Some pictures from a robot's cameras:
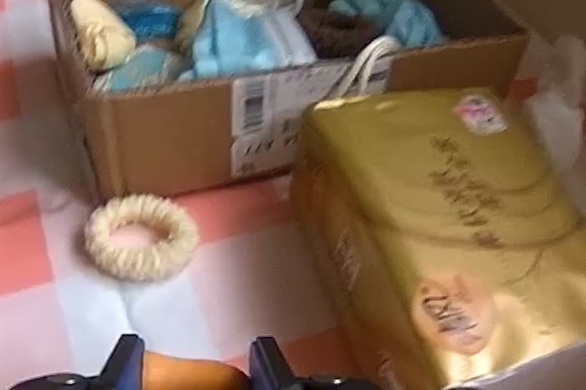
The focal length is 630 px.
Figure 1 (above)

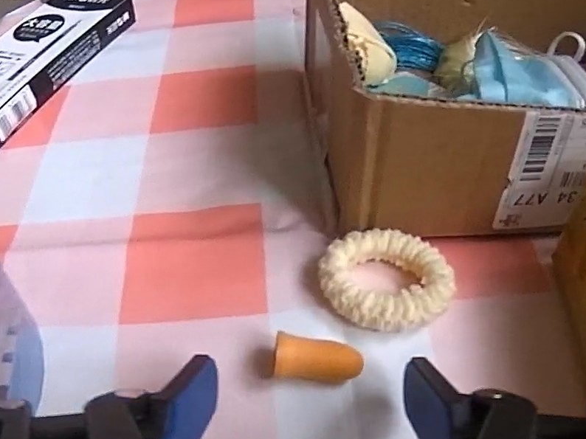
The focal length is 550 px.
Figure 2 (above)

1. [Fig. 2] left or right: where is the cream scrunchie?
right
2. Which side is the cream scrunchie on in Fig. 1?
left
